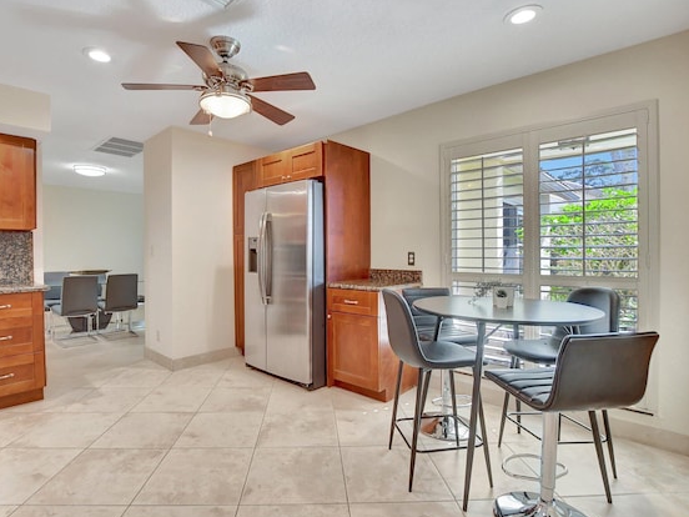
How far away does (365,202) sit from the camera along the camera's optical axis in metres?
3.81

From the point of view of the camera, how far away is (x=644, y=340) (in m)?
1.46

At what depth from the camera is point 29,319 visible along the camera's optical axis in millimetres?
2912

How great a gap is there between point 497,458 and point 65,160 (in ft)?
20.5

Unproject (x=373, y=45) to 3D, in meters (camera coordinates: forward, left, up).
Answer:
(2.42, -0.18, 1.35)

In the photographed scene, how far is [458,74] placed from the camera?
111 inches

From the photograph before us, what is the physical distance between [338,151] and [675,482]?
3158 mm

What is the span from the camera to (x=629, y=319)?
2464mm

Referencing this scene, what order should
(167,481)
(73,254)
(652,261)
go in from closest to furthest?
(167,481)
(652,261)
(73,254)

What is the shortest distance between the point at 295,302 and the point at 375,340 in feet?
2.65

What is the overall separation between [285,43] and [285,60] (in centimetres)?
22

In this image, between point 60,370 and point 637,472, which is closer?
point 637,472

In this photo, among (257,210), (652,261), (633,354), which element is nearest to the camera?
(633,354)

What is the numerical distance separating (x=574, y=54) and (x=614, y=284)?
1535 millimetres

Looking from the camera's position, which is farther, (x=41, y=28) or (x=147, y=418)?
(x=147, y=418)

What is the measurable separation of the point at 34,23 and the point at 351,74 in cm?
194

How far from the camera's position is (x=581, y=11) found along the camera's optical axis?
2.13m

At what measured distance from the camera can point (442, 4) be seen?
204 centimetres

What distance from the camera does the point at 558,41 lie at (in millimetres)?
2414

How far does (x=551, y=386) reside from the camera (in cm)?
161

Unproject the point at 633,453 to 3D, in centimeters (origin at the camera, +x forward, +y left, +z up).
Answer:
(230, -172, -116)

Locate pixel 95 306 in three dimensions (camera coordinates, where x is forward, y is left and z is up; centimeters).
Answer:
(515, 348, -67)
